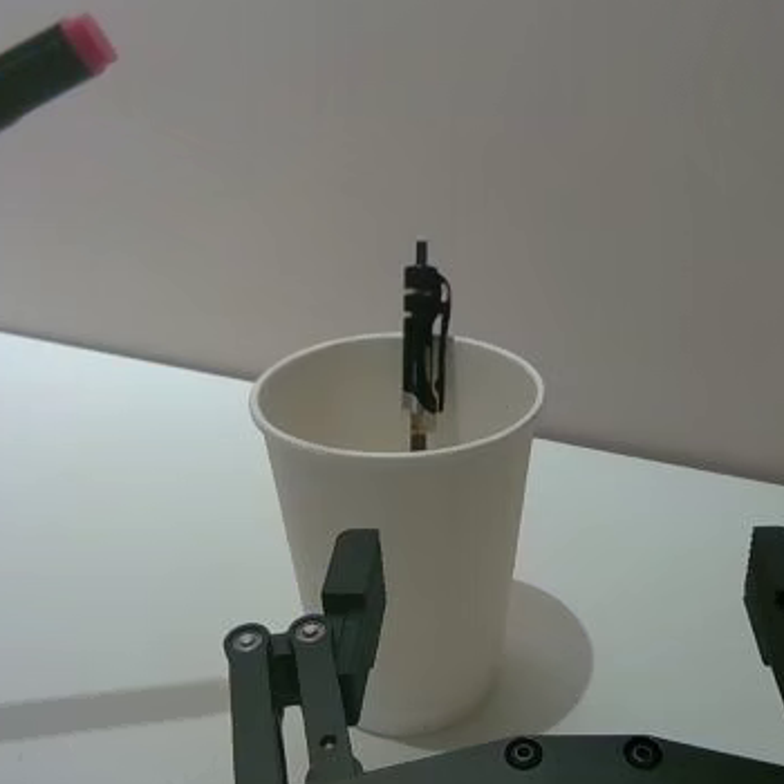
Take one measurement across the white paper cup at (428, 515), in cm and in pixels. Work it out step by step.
Real size ≈ 12.9 cm
Edge pixels: (380, 333), (478, 704)
Size in pixels = √((478 - 380)² + (704 - 333)²) = 384 px
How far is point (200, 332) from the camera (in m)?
0.546
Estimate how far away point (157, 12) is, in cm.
46.8
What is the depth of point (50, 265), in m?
0.570
